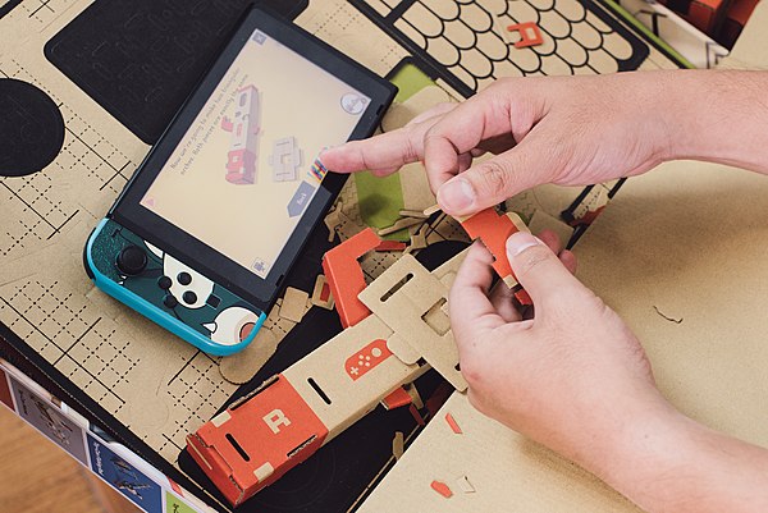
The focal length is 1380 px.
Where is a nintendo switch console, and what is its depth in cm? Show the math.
Position in the image: (236, 186)
Edge pixels: (151, 319), (325, 45)
Size in the image = sqrt((325 - 151)^2 + (319 - 45)^2) = 325 px
Physical size: about 18.2 cm
Distance = focal length * physical size / size in the image = 1380 * 18.2 / 325 = 77.3 cm
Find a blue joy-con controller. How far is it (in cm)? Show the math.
Position in the image: (169, 291)
Edge pixels: (88, 242), (251, 340)
Size in the image = sqrt((251 - 88)^2 + (340 - 242)^2) = 190 px
Physical size: about 10.3 cm
Distance = focal length * physical size / size in the image = 1380 * 10.3 / 190 = 74.8 cm
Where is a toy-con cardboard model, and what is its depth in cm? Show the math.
Position in the image: (346, 365)
Edge pixels: (213, 480), (512, 214)
Size in the image = sqrt((512 - 213)^2 + (480 - 214)^2) = 400 px
Physical size: about 21.5 cm
Distance = focal length * physical size / size in the image = 1380 * 21.5 / 400 = 74.2 cm
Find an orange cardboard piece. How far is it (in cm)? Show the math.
Position in the image: (260, 441)
Edge pixels: (206, 472), (309, 407)
Size in the image = sqrt((309 - 206)^2 + (472 - 407)^2) = 122 px
Physical size: about 6.3 cm
Distance = focal length * physical size / size in the image = 1380 * 6.3 / 122 = 71.3 cm
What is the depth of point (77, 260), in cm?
75.8
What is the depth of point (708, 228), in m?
0.785
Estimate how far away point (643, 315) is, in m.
0.761
